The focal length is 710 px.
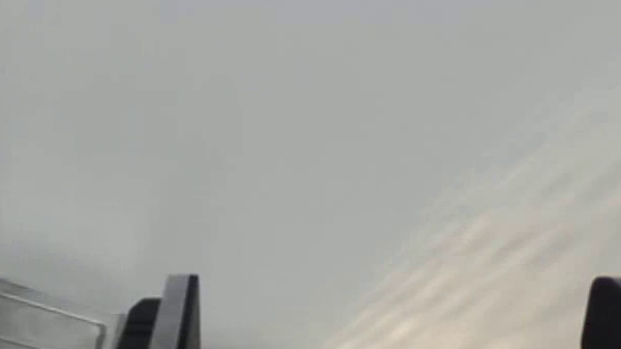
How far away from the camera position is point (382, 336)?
39.1cm

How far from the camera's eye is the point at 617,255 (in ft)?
1.227

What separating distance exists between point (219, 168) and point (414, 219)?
99mm

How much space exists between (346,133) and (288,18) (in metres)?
0.060

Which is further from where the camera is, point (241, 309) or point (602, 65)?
point (241, 309)

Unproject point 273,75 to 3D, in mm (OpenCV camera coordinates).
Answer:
(-17, -43, 311)

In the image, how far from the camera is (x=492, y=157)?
0.340 m

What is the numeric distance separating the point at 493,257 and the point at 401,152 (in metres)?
0.081

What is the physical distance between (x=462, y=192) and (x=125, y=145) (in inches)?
6.35

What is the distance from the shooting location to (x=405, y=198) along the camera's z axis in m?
0.347

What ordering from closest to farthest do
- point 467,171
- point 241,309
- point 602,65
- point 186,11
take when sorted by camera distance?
point 186,11
point 602,65
point 467,171
point 241,309

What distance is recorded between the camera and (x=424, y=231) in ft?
1.175

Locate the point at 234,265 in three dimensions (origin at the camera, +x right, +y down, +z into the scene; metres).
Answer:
(-0.039, 0.047, 0.360)

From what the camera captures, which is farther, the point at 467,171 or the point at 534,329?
the point at 534,329

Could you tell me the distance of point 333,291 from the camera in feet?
1.224

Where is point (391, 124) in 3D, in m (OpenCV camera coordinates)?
(0.036, -0.022, 0.328)

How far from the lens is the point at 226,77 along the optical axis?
12.21 inches

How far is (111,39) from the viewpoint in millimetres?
298

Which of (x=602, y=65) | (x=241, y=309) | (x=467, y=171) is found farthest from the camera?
(x=241, y=309)

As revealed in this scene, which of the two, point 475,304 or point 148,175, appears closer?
point 148,175

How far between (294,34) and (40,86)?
0.372 feet

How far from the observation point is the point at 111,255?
13.86 inches

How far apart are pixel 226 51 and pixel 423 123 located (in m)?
0.095
